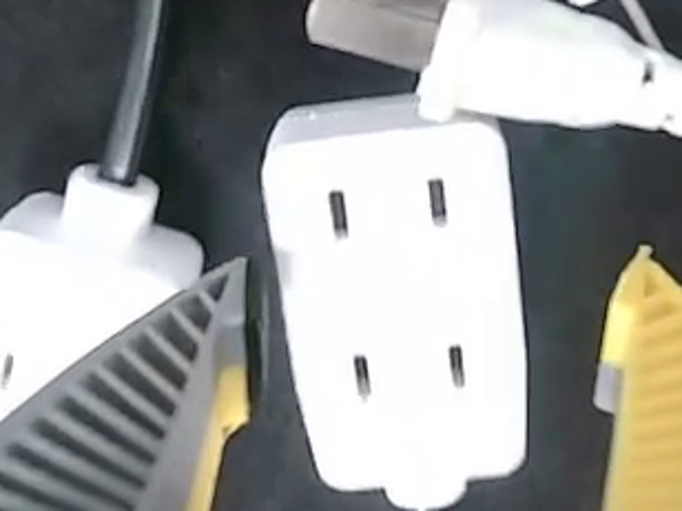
measured distance the corded white block @ 43,306 to the four-slot outlet @ 401,324 = 1.8 inches.
true length of the four-slot outlet @ 401,324 = 2.2 inches.
the four-slot outlet @ 401,324 camera range = 4.9 inches.
the four-slot outlet @ 401,324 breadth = 1.1 inches.
